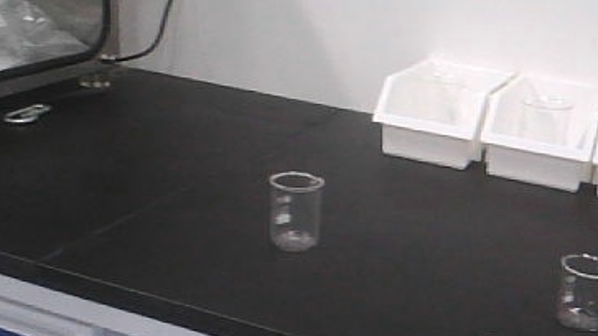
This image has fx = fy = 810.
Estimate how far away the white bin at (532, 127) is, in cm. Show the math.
True size ≈ 15.2 cm
Edges: (486, 118), (596, 141)
Apparent size = sqrt((596 - 486)^2 + (141 - 118)^2) = 112 px
Depth = focal length * true size / apparent size = 810 * 15.2 / 112 = 109.9 cm
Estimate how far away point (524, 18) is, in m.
1.289
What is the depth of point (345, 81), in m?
1.432
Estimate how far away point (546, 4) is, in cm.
127.1
